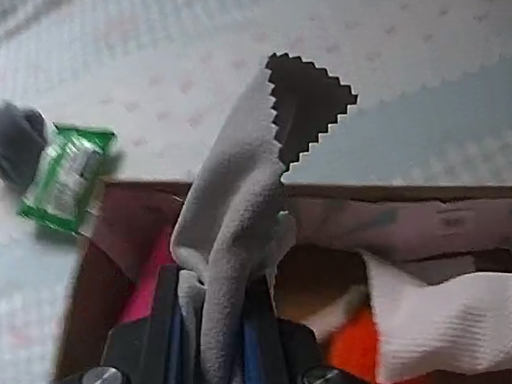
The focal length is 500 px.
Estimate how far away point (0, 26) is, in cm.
68.2
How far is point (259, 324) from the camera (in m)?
0.09
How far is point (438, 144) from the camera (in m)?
0.39
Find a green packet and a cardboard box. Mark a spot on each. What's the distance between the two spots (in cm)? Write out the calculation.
Green packet: at (76, 152), depth ~ 48.5 cm
Cardboard box: at (501, 226), depth ~ 28.7 cm
Offset in the image plane ~ 32.8 cm
Depth offset = 48.5 - 28.7 = 19.8 cm
Total distance = sqrt(offset in the image plane**2 + depth offset**2) = sqrt(32.8**2 + 19.8**2) = 38.3 cm
